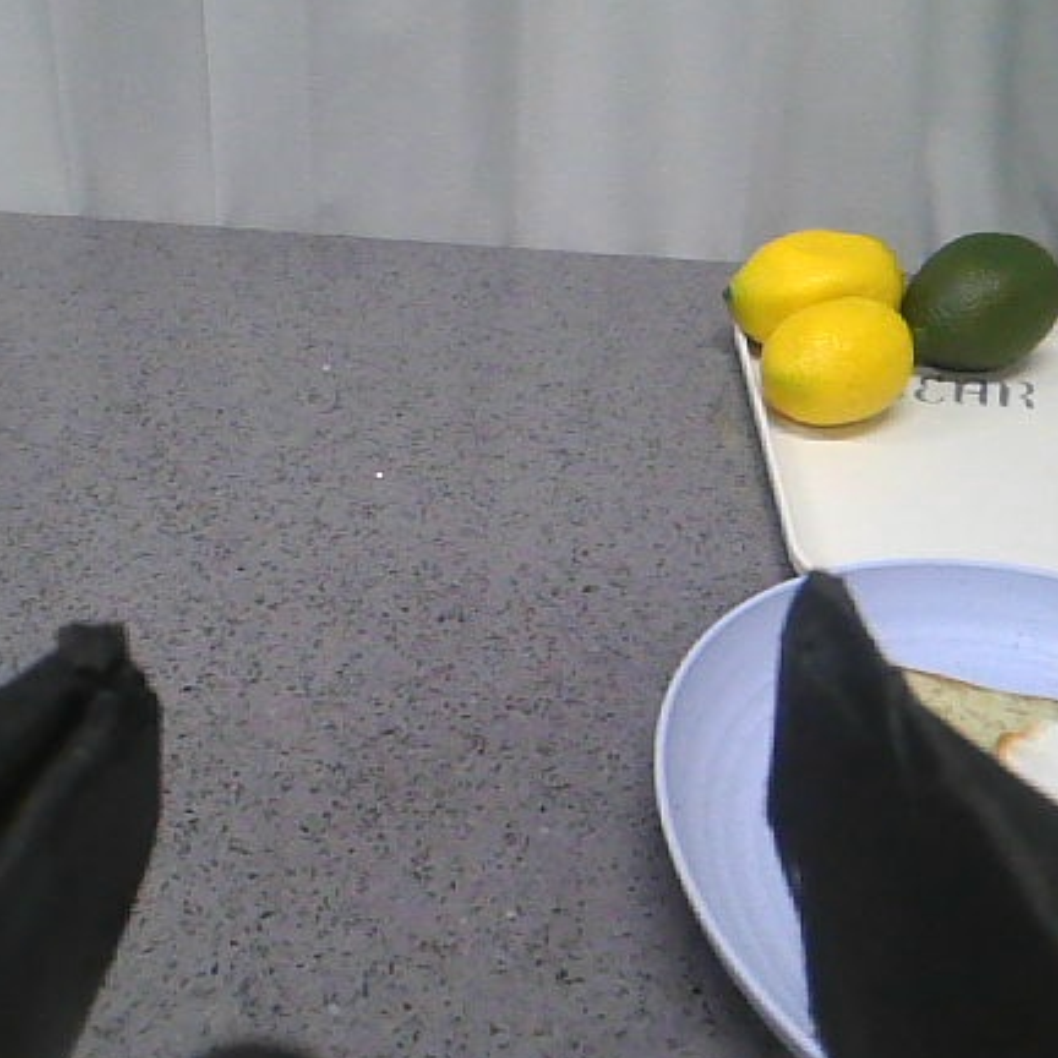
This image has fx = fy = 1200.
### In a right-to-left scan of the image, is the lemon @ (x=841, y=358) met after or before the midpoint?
before

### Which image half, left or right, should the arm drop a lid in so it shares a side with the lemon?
right

